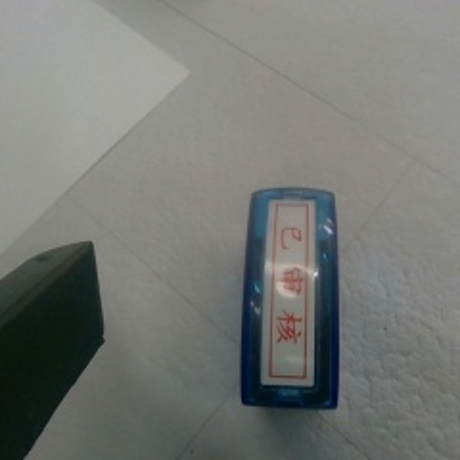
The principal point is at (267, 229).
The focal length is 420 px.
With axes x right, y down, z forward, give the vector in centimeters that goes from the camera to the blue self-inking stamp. (0.4, 2.2, 8.0)
